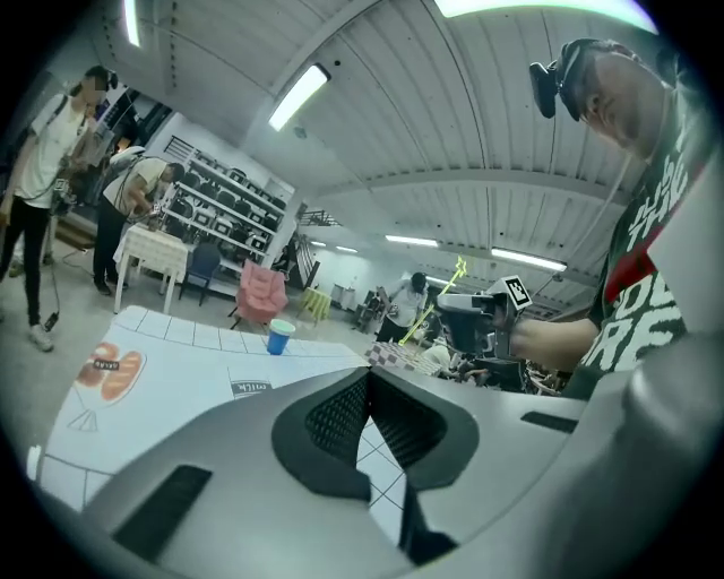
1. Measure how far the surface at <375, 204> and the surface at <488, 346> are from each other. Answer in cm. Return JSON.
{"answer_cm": 361.2}
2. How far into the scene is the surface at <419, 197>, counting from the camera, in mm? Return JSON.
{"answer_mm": 2587}
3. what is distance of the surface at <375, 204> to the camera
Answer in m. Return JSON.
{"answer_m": 3.360}
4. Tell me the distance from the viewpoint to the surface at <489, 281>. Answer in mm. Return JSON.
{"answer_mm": 4416}
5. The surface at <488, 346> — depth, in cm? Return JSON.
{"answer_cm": 25.3}
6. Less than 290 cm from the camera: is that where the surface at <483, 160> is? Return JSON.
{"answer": true}
